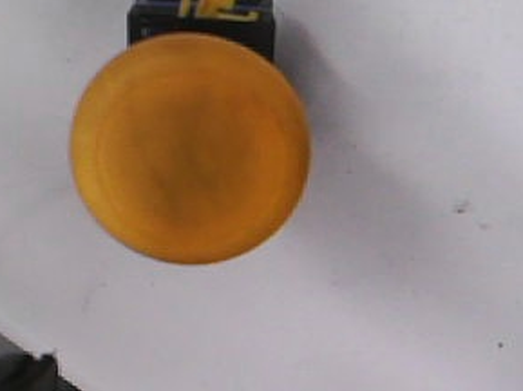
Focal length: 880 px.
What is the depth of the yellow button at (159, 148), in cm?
14.1
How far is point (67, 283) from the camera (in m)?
0.230
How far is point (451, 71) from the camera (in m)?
0.217
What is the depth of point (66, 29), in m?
0.208
